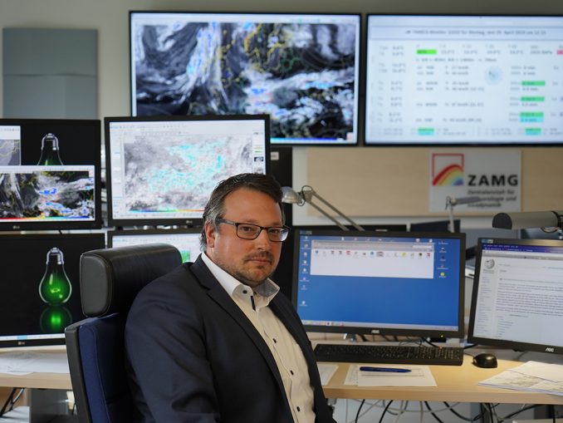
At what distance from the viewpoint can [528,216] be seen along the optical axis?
7.93 feet

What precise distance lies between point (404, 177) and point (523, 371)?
2.76 m

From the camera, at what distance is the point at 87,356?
1624 millimetres

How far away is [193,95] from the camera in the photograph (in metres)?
4.89

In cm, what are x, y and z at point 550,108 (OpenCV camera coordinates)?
(181, -69, 496)

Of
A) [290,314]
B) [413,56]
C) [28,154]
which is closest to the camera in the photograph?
[290,314]

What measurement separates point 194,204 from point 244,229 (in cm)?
83

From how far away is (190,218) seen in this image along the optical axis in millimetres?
2684

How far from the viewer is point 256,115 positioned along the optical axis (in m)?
2.67

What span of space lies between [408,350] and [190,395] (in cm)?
117

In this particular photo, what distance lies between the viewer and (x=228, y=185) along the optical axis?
6.32ft

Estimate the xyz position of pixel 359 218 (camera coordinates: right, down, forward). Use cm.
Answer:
(54, 5, 504)

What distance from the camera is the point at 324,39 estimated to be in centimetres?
488

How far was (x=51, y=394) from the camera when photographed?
7.95 feet

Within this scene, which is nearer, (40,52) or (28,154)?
(28,154)

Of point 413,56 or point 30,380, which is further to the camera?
point 413,56

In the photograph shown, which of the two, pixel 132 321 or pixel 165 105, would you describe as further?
pixel 165 105

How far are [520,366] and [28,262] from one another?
167 centimetres

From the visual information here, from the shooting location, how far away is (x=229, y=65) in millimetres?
4891

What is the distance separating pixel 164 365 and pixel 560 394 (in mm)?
1158

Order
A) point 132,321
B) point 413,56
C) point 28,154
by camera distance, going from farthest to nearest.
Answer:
point 413,56 > point 28,154 > point 132,321

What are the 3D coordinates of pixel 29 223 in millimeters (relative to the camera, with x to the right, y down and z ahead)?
(-889, 41, 2600)

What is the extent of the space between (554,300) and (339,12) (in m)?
2.99
